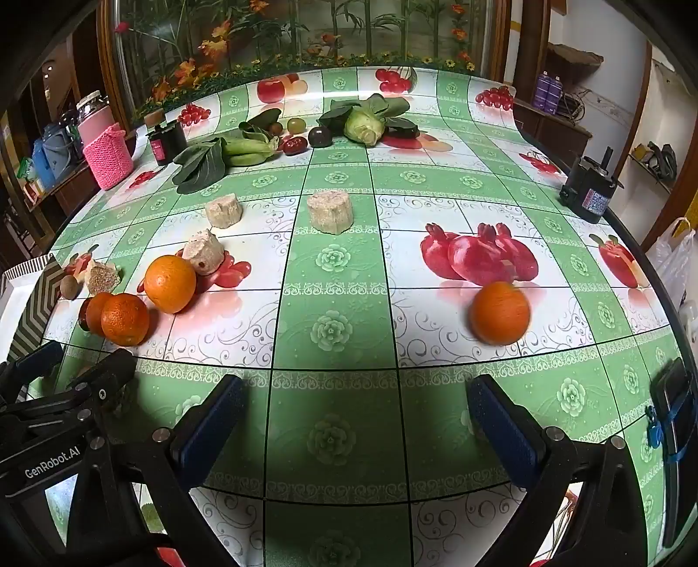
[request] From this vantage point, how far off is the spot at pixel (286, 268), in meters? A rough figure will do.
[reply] Around 0.15 meters
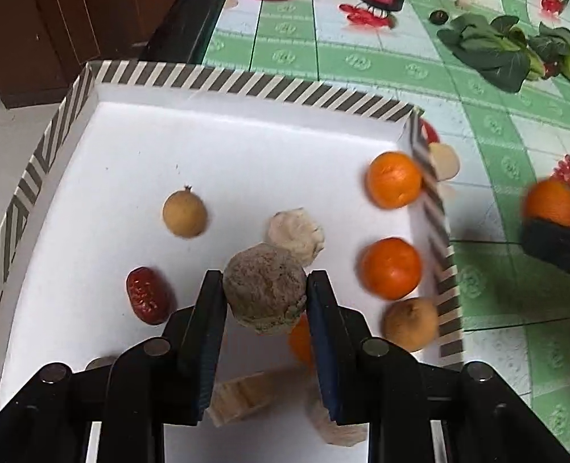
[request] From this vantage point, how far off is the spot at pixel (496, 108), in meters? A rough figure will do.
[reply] Around 0.28 meters
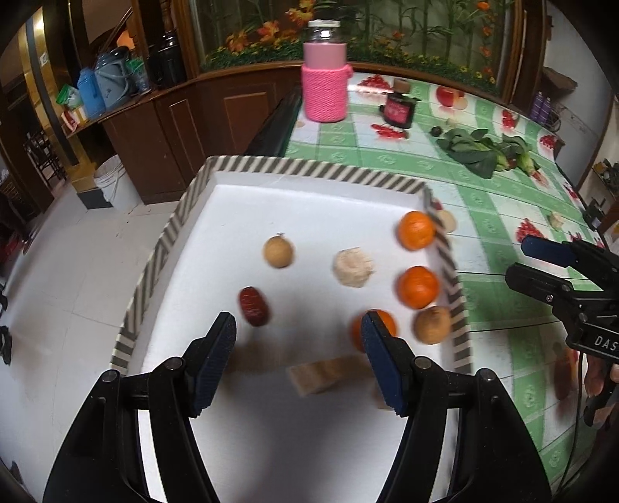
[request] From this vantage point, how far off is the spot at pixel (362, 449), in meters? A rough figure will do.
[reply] Around 0.11 meters
